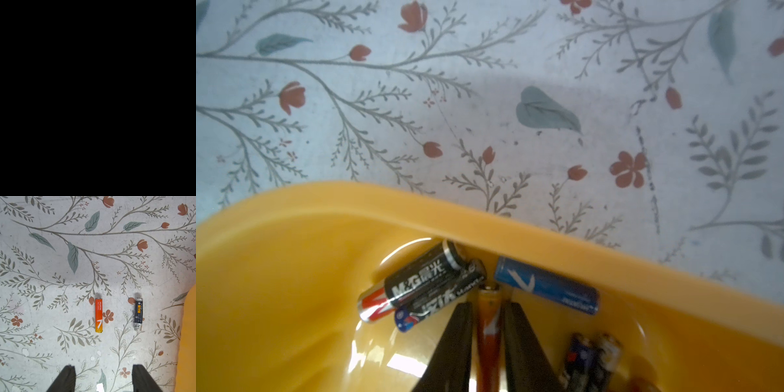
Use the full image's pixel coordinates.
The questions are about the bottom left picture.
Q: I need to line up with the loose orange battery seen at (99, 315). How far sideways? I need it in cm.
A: It's 1.1 cm left.
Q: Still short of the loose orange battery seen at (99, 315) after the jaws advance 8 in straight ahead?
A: No.
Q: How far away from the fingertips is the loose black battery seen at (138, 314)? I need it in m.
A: My estimate: 0.103 m.
